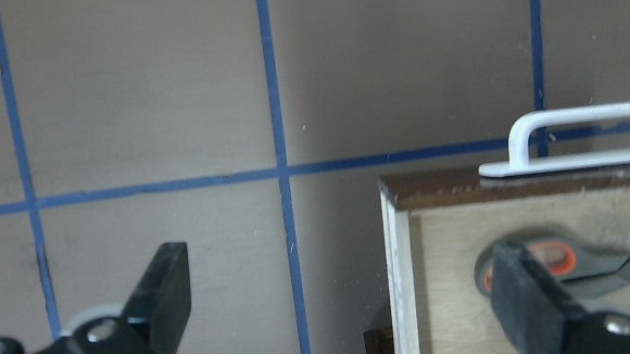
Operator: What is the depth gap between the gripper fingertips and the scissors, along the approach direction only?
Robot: 18.0 cm.
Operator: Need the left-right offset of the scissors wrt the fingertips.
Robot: 18.5 cm right.
